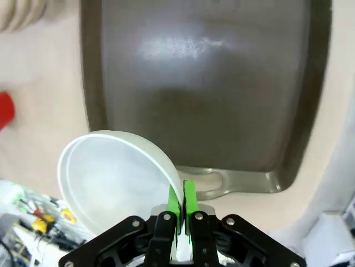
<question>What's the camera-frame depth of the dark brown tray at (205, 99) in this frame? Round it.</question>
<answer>0.24 meters</answer>
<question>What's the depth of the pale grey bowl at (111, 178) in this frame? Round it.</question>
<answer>0.17 meters</answer>
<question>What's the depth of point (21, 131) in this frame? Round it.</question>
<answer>0.32 meters</answer>
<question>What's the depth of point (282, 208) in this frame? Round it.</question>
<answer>0.31 meters</answer>
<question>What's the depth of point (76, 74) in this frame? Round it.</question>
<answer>0.25 meters</answer>
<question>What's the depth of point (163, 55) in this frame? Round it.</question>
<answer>0.22 meters</answer>
